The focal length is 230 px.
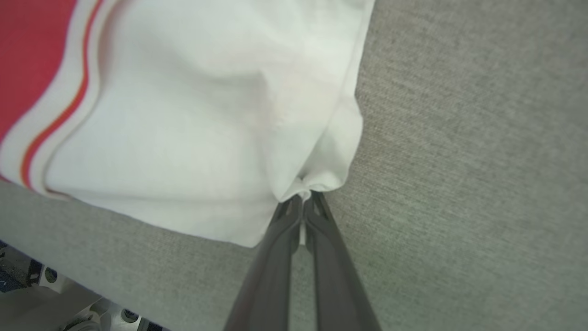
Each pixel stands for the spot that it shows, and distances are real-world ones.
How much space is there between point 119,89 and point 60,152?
0.041 meters

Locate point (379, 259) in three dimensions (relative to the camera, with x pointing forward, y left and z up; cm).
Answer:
(9.6, -3.7, -4.1)

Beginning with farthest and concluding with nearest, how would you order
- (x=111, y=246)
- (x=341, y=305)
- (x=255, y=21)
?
1. (x=111, y=246)
2. (x=255, y=21)
3. (x=341, y=305)

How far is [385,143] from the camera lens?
0.088m

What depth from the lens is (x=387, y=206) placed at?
0.304 ft

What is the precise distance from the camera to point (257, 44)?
8.2cm

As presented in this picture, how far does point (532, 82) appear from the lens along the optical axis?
0.080 meters

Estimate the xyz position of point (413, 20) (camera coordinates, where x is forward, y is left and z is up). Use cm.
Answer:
(7.9, -4.3, 5.2)

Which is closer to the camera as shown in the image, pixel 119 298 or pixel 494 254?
pixel 494 254

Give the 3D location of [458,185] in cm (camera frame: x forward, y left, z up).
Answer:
(8.8, -6.6, -0.8)

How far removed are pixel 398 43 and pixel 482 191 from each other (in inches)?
2.61

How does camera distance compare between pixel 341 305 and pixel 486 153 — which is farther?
pixel 486 153

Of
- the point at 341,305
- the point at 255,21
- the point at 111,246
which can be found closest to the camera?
the point at 341,305

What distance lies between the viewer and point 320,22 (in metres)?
0.080

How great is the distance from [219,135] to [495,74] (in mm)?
109

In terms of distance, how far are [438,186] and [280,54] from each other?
0.262 feet

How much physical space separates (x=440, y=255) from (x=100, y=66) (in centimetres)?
16.4

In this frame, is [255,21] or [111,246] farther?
[111,246]

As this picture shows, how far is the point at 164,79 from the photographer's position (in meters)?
0.091

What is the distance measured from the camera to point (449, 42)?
80 millimetres

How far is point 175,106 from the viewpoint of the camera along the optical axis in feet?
0.305

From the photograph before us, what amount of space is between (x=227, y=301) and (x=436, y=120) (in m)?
0.121

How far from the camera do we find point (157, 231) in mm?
104
